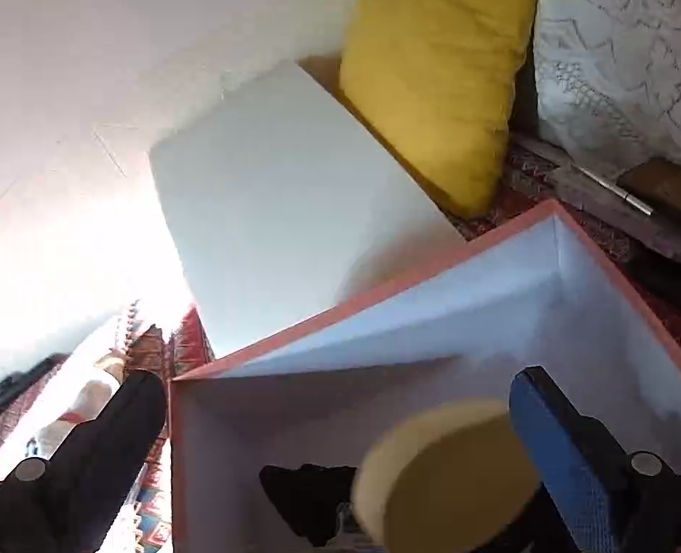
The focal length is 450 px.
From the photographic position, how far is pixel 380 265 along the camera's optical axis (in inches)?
19.67

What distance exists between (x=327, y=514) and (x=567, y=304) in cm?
26.6

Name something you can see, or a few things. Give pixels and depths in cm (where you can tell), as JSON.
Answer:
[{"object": "yellow disc", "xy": [443, 484]}, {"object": "box", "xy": [385, 295], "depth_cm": 33.0}]

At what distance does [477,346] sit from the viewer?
1.263 feet

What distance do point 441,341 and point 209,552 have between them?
0.26 metres

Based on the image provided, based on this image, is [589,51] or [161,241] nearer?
[589,51]

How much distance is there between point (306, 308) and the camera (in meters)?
0.50

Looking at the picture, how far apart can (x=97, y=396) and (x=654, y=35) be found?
79.1cm

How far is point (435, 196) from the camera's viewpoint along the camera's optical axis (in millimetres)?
550

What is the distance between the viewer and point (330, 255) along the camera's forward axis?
0.52 meters

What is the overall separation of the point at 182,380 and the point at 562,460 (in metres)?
0.33

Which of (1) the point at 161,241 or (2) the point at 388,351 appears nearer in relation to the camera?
(2) the point at 388,351

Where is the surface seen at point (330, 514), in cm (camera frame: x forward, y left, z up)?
(32.0, 0.7, -19.0)

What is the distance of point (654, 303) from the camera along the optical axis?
13.09 inches

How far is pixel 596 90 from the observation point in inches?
17.32

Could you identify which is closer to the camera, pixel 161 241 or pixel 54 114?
pixel 54 114

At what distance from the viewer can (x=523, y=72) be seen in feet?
1.78

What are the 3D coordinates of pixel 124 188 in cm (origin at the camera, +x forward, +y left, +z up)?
(74.4, 40.0, 15.9)
